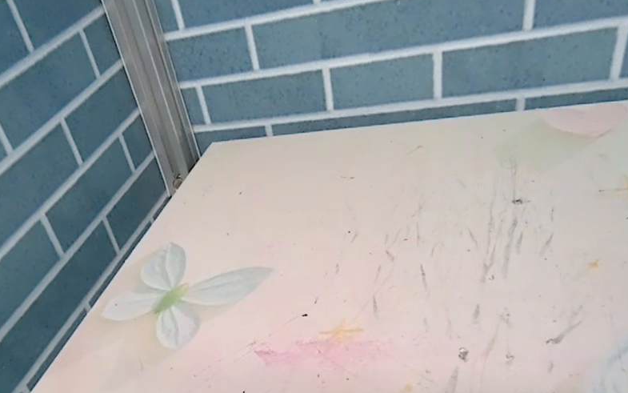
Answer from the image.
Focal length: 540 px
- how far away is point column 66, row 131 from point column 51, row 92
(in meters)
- About 0.03 m
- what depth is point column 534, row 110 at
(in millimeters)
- About 475 mm
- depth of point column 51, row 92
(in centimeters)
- About 43 cm
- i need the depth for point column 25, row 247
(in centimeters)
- About 39 cm
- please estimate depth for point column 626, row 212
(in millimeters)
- About 348 mm
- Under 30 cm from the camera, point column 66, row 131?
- Nope
